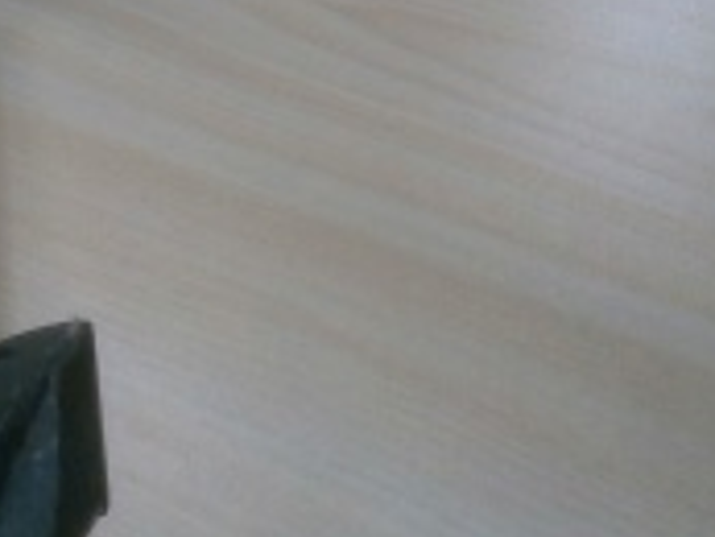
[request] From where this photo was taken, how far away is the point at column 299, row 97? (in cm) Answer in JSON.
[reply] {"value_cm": 20.9}
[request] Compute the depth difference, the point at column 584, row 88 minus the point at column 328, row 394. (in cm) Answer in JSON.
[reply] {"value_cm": 4.4}
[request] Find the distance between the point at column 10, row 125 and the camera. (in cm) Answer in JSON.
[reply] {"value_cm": 20.9}
